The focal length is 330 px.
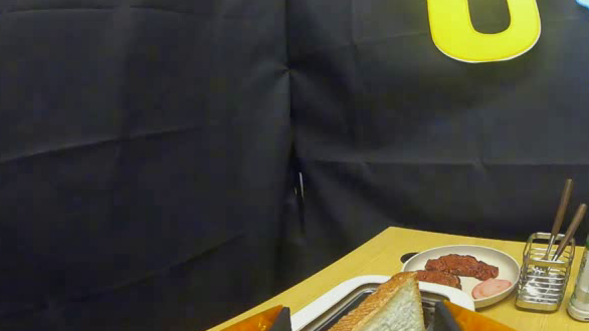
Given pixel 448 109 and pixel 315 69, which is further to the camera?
pixel 315 69

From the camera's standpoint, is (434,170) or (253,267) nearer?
(434,170)

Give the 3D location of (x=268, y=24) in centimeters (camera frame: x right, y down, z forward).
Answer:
(-10.1, -50.9, 95.8)

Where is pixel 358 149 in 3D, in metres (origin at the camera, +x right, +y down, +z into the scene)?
(0.180, -0.051, 0.922)

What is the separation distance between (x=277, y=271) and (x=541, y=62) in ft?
3.40

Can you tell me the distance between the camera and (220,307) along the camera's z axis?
34.40 inches

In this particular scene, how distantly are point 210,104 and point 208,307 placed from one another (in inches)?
25.19

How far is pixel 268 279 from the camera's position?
1.02 metres

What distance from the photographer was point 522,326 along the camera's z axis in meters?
0.30

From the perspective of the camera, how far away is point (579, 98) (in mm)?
493

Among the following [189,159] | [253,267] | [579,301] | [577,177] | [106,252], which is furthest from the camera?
[253,267]

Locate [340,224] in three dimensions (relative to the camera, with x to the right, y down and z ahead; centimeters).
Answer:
(13.8, 20.8, 99.5)

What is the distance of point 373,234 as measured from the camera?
35.91 inches

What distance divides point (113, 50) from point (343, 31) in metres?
0.65

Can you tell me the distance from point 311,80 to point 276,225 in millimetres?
538

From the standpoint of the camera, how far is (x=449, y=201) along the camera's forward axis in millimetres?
741

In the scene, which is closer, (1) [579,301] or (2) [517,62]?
(1) [579,301]

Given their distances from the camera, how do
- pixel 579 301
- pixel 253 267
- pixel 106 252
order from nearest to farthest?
1. pixel 579 301
2. pixel 106 252
3. pixel 253 267

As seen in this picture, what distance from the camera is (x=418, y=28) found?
0.75 m

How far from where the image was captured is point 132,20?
0.64 meters

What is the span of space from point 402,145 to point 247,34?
1.909ft

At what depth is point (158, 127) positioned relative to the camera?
29.14 inches

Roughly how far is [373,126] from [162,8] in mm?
678
